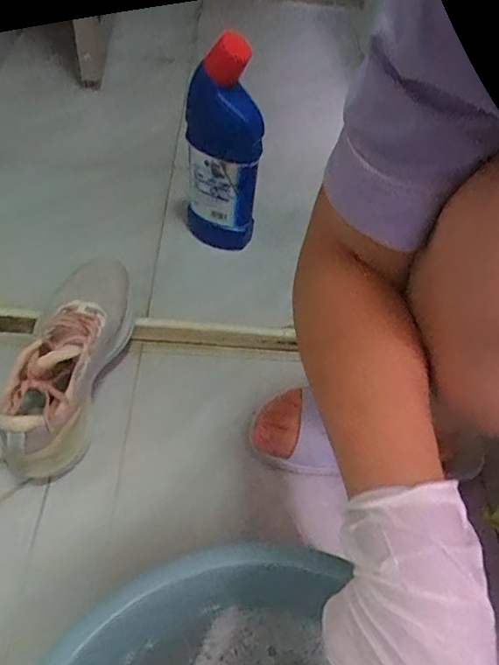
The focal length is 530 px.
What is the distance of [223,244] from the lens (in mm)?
771

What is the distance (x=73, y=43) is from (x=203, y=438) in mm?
734

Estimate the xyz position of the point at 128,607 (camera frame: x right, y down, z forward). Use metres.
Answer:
(-0.083, 0.189, 0.360)

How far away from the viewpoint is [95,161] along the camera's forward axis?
92.3 cm

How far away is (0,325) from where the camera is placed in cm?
64.4

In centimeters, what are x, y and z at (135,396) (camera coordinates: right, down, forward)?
(-13.5, 7.6, 62.2)

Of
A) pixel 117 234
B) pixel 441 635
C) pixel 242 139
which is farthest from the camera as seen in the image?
pixel 117 234

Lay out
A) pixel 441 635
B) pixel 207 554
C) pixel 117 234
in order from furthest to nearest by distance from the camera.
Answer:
pixel 117 234 > pixel 207 554 > pixel 441 635

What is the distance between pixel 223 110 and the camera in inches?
25.45

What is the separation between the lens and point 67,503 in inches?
20.96

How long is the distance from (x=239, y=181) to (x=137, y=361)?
27.7 centimetres

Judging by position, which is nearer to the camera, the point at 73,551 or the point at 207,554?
the point at 207,554

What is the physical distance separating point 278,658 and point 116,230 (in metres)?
0.903

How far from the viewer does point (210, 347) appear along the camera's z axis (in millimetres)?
665

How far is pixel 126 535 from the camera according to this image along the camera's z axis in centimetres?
53.1

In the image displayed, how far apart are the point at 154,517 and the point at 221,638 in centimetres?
15.7

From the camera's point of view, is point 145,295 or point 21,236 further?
point 21,236

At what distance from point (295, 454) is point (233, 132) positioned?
40.4 cm

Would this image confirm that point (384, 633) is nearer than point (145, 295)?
Yes

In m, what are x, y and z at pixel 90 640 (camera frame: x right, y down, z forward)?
(-0.105, 0.204, 0.347)

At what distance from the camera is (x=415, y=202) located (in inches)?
10.78

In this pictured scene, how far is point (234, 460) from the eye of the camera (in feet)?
1.905

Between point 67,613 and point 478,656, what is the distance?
377mm
